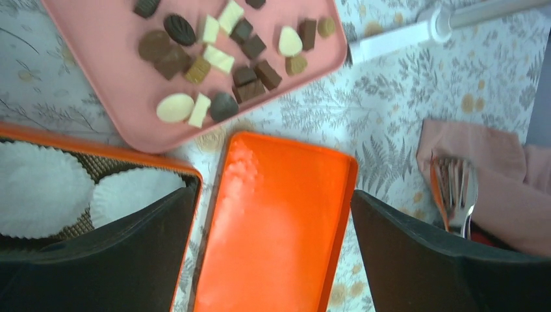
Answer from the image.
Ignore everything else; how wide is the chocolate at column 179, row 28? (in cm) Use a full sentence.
A grasp on the chocolate at column 179, row 28 requires a jaw opening of about 2.4 cm.
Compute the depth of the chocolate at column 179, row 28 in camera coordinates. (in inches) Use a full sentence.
The chocolate at column 179, row 28 appears at a camera distance of 11.3 in.
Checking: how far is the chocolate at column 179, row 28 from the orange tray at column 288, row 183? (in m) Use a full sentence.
The chocolate at column 179, row 28 and the orange tray at column 288, row 183 are 0.228 m apart.
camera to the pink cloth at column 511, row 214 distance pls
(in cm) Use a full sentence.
From the lens, the pink cloth at column 511, row 214 is about 40.2 cm away.
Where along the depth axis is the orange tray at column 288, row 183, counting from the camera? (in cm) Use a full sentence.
Along the camera's viewing axis, the orange tray at column 288, row 183 is 38.7 cm out.
